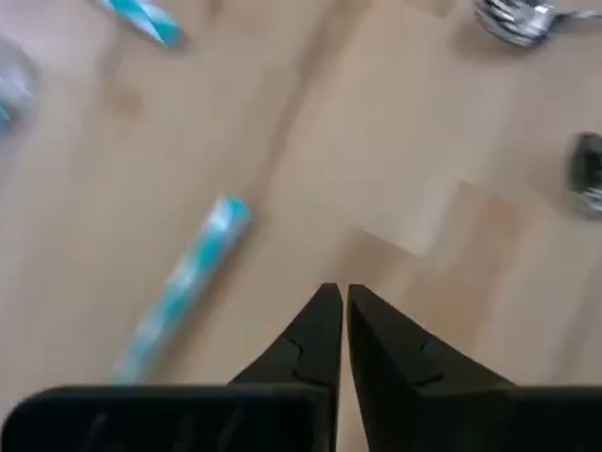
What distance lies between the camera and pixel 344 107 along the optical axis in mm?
231

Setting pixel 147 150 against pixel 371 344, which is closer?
pixel 371 344

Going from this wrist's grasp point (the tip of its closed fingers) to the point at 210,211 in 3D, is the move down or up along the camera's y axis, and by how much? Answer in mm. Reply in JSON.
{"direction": "up", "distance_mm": 28}

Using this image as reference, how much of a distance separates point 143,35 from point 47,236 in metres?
0.130

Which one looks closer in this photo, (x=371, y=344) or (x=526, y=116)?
(x=371, y=344)

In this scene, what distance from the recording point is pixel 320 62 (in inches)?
9.17

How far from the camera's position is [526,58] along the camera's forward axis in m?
0.226

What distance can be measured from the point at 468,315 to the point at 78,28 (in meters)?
0.280

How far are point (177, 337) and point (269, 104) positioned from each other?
14.1 centimetres

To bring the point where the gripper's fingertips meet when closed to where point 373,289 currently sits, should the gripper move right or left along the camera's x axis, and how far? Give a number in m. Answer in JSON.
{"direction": "right", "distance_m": 0.028}

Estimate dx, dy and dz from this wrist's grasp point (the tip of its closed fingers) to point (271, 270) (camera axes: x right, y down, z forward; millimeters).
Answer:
(-28, 5, 119)

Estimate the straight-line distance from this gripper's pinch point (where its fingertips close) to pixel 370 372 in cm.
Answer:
3.0

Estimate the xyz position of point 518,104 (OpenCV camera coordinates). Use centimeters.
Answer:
(12.2, -6.8, 22.5)

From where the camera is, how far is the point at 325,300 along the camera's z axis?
0.091 meters

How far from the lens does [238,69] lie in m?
0.235

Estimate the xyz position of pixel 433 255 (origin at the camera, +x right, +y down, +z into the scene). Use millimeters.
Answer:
(73, 16, 223)

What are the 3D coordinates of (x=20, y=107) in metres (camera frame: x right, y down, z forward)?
(-0.166, -0.070, 0.241)

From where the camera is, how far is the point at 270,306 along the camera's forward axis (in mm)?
227

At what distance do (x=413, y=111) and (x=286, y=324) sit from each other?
0.456 feet

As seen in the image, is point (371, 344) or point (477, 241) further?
point (477, 241)

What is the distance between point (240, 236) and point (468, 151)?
13.6 cm

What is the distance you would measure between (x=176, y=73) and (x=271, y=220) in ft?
0.336

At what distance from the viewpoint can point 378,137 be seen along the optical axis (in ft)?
0.750

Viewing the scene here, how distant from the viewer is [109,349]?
0.231 metres

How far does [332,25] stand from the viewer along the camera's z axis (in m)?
0.234
